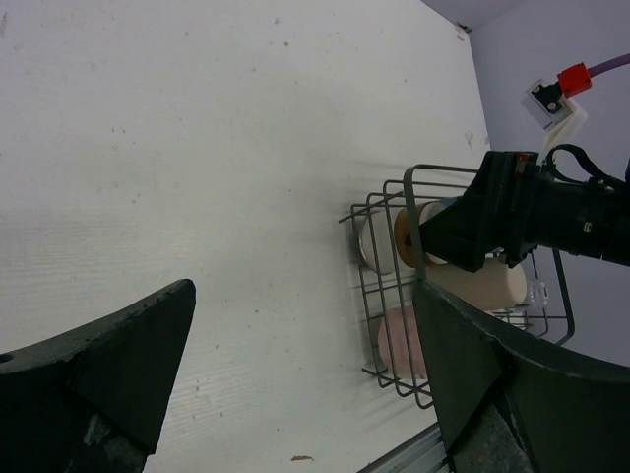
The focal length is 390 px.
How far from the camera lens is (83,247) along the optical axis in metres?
0.28

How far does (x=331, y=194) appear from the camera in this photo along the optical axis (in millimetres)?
459

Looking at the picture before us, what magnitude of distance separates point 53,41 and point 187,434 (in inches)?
12.57

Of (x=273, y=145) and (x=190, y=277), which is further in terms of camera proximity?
(x=273, y=145)

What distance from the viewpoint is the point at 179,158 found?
0.34m

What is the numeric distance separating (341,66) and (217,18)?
0.18m

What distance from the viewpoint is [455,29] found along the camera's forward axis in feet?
2.59

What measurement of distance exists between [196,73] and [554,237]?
13.79 inches

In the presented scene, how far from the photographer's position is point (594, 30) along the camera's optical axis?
71.7cm

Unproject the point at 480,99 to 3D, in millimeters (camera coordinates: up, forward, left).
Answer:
(300, 815, -341)

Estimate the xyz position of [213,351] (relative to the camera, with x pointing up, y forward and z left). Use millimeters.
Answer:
(-96, 330, 93)

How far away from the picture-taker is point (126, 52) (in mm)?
322

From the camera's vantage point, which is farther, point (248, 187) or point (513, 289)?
point (513, 289)

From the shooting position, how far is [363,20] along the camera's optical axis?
0.57m

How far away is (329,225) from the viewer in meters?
0.45

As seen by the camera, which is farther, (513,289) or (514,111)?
(514,111)

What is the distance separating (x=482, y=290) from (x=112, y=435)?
17.39 inches

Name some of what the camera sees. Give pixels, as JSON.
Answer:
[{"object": "rack", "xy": [380, 297]}]
